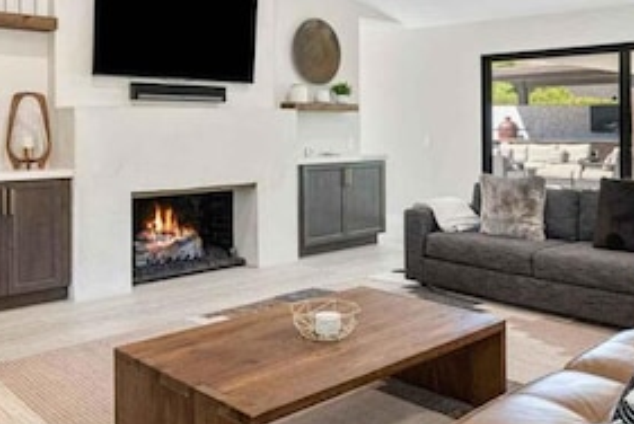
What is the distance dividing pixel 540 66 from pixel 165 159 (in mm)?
3909

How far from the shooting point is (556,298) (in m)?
4.53

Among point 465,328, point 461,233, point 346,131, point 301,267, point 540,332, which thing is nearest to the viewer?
point 465,328

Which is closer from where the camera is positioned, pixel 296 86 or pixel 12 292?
pixel 12 292

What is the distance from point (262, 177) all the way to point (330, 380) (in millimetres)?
3782

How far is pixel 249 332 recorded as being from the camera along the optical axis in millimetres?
2848

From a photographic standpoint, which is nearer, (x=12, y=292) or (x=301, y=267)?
(x=12, y=292)

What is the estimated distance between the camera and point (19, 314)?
466cm

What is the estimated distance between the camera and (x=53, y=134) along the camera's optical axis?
5.09 metres

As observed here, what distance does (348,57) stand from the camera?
23.4 feet

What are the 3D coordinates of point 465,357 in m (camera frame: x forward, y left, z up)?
(3.18, -0.62, -0.60)

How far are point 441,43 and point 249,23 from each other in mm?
2658

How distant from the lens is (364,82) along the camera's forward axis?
838cm

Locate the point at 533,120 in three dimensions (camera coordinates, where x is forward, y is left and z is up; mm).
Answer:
(7309, -2173, 936)

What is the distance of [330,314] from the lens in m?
2.75

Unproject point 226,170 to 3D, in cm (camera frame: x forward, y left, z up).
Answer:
(582, 73, 35)

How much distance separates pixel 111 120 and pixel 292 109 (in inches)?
69.6

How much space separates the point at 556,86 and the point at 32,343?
17.4 feet

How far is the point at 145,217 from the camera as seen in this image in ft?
19.1

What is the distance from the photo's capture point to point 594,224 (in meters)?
4.86

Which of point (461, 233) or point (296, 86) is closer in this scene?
point (461, 233)

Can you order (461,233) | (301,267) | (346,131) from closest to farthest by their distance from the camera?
(461,233) → (301,267) → (346,131)

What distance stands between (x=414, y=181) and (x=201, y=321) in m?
4.11
